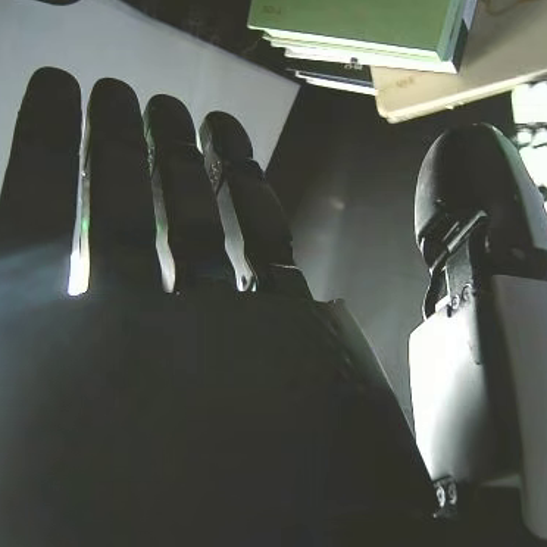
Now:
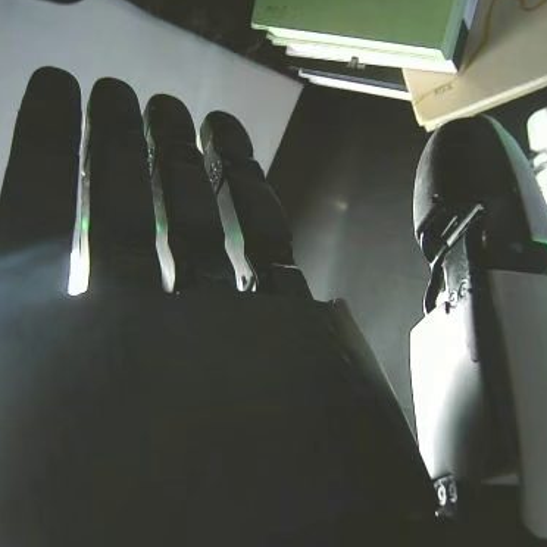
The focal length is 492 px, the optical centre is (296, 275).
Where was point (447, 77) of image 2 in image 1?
[443, 76]
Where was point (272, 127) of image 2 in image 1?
[270, 127]
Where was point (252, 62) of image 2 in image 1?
[249, 63]
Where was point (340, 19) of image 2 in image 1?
[337, 21]
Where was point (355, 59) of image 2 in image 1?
[354, 60]
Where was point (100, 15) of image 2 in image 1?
[96, 16]
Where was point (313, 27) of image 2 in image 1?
[310, 28]
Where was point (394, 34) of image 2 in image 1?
[391, 36]
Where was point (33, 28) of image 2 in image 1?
[28, 29]
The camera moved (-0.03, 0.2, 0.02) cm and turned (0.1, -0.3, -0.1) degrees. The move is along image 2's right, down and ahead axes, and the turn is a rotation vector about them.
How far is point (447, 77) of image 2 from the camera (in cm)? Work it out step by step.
In image 1: (443, 76)
Lens distortion: small
With the camera's turn undone = (443, 76) rotated by (-0.1, 0.3, 0.1) degrees = (446, 77)
Shift in x = 446 - 447 = -1 px, too small to triangulate
Depth by eye: about 46.8 cm
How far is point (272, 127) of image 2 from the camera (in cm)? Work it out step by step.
In image 1: (270, 127)
Lens distortion: small
With the camera's turn undone = (270, 127) rotated by (-0.1, 0.3, 0.1) degrees = (273, 128)
Shift in x = 273 - 272 = 1 px, too small to triangulate
Depth by eye: about 81.2 cm
